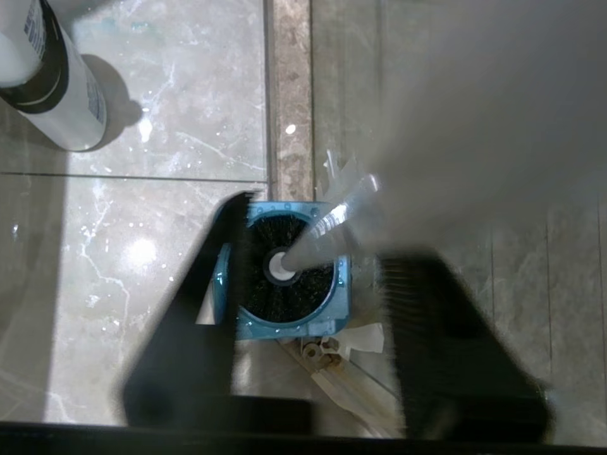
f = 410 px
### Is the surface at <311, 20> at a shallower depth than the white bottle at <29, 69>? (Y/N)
N

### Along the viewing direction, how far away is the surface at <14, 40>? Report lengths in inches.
8.8 inches or so.

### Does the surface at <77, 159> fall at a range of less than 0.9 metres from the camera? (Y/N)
Y

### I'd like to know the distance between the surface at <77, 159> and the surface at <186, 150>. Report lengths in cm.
About 11.6 centimetres apart.

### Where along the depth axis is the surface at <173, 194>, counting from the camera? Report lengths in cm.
Roughly 44.7 centimetres.

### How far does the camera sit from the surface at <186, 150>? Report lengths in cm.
Its depth is about 45.5 centimetres.

